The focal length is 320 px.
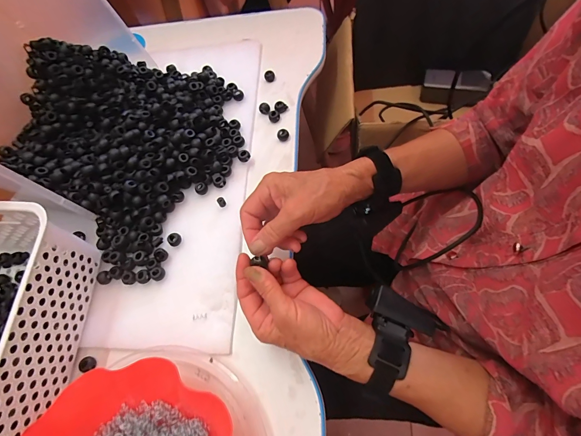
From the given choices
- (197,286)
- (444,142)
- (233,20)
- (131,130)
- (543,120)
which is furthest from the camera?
(233,20)

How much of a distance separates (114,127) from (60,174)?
10.1cm

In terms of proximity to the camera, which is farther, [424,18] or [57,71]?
[424,18]

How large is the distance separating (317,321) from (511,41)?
687mm

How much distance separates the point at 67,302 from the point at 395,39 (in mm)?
731

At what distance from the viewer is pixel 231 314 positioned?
1.267 feet

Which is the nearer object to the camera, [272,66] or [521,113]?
[521,113]

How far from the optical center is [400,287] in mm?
483

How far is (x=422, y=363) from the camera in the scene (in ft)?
1.02

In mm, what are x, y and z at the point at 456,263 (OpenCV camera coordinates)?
(189, 52, 362)

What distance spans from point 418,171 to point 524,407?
0.24m

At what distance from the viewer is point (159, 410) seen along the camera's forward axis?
0.33 meters

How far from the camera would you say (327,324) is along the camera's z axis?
0.31m

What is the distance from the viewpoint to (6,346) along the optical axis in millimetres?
292

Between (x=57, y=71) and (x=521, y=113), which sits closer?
(x=521, y=113)

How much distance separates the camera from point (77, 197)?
41.7cm

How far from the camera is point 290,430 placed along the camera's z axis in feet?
1.09

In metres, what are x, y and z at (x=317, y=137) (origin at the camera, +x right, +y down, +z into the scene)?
(0.053, -0.157, 0.622)

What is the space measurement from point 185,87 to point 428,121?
39.6 cm

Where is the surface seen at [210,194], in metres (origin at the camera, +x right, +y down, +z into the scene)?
(-0.112, -0.033, 0.445)

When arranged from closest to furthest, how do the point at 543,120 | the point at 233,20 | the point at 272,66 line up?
the point at 543,120 < the point at 272,66 < the point at 233,20

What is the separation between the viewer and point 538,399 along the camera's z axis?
0.913ft

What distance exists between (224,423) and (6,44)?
1.999ft
